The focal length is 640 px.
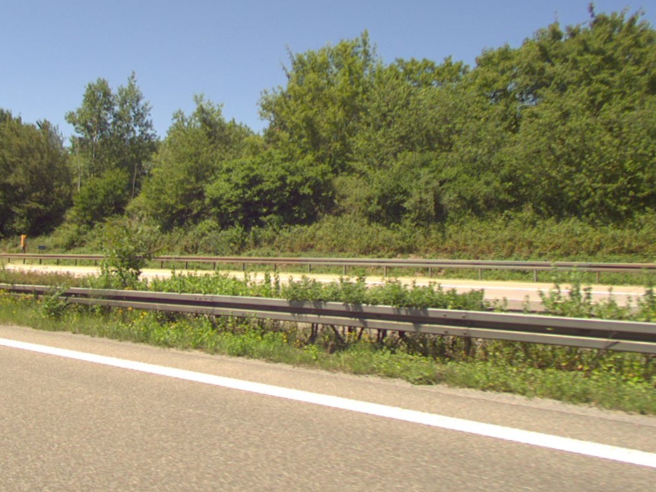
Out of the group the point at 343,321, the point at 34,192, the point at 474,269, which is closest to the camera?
the point at 343,321

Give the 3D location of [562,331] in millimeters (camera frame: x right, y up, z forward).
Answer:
(2413, -878, 7369)

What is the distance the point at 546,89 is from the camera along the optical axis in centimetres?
3427

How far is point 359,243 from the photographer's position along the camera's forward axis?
34222mm

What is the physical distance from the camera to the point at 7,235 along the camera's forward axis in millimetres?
52008

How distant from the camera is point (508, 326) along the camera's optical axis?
7619 mm

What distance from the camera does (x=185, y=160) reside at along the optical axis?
41.5 meters

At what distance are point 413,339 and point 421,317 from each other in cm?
35

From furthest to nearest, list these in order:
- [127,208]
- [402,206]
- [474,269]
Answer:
[127,208]
[402,206]
[474,269]

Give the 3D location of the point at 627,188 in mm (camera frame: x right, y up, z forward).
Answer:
(12023, 2314, 29061)

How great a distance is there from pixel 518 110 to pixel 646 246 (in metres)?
10.7

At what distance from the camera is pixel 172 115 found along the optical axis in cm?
4836

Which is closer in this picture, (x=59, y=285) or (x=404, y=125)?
(x=59, y=285)

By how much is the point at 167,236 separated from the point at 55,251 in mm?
12002

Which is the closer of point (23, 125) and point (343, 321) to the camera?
point (343, 321)

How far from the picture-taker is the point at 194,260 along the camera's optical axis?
34100 millimetres

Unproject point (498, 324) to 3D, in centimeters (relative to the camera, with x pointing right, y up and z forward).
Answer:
(185, -86, 766)

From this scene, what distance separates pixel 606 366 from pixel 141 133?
5350 centimetres

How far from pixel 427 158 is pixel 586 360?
91.1 feet

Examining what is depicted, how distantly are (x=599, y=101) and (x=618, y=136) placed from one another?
68.7 inches

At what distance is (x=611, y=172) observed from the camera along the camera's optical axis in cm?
2961

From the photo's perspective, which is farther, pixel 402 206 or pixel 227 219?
pixel 227 219

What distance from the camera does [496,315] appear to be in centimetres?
762
